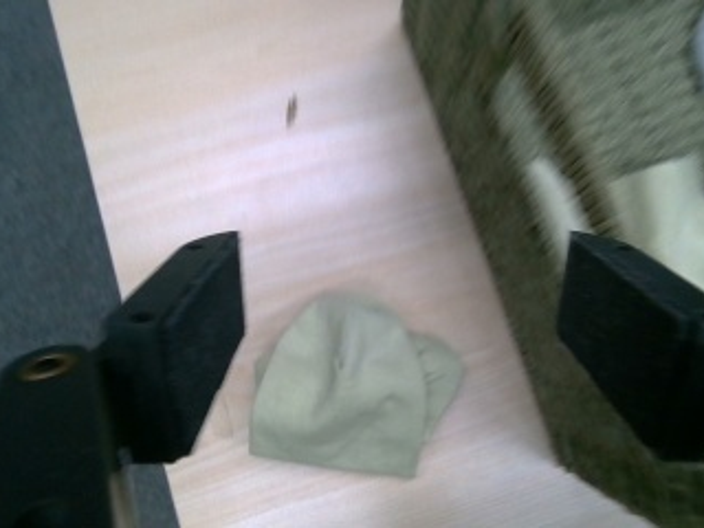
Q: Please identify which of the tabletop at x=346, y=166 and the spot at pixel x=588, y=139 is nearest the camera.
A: It's the spot at pixel x=588, y=139.
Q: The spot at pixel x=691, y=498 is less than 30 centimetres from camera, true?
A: yes
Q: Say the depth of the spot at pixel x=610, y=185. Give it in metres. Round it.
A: Its depth is about 0.13 metres.
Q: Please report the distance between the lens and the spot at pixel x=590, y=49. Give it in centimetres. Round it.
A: Estimated at 26 centimetres.
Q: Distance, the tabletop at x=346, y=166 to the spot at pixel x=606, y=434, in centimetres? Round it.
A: Looks like 17 centimetres.
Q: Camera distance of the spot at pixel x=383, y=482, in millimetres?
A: Somewhere near 236 millimetres.
